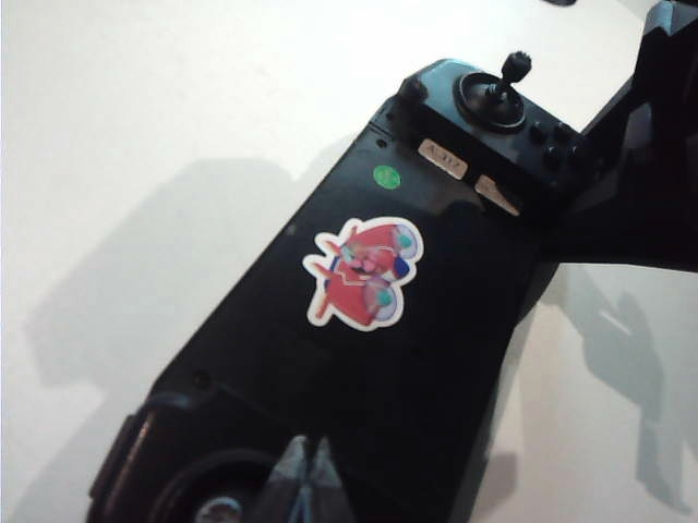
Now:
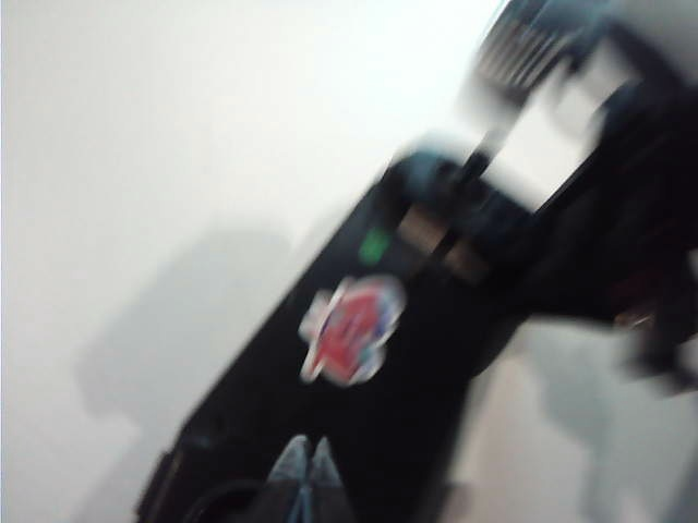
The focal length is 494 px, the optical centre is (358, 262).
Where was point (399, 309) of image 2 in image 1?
[424, 245]
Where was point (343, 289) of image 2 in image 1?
[355, 220]
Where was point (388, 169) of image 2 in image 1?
[405, 81]
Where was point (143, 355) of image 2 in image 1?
[116, 306]
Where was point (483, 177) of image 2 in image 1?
[518, 90]
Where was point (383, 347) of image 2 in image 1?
[408, 286]
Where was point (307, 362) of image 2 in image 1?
[316, 300]
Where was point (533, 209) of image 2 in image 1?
[578, 129]
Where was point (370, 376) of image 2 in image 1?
[394, 320]
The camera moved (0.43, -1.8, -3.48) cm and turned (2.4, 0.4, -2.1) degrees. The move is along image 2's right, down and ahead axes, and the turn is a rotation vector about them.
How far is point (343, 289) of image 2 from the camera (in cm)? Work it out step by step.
Same point in image 1: (355, 220)
Lens distortion: small
Without the rotation = (355, 220) rotated by (-2.4, -0.4, 2.1) degrees = (353, 241)
Parallax in y = 241 - 289 = -48 px
Pixels from centre = 241 - 262 = -21 px
Depth = (focal length · move down - pixels from centre · move ahead) / parallax = (494 · (-1.8) - (-21) · (-3.48)) / (-48) = (-889.2 - 73.08) / (-48) = -962.28 / (-48) = 20.0 cm
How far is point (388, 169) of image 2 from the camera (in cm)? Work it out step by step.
Same point in image 1: (405, 81)
Lens distortion: small
Without the rotation = (405, 81) rotated by (-2.4, -0.4, 2.1) degrees = (407, 106)
Parallax in y = 106 - 169 = -63 px
Pixels from centre = 106 - 262 = -156 px
Depth = (focal length · move down - pixels from centre · move ahead) / parallax = (494 · (-1.8) - (-156) · (-3.48)) / (-63) = (-889.2 - 542.88) / (-63) = -1432.08 / (-63) = 22.7 cm
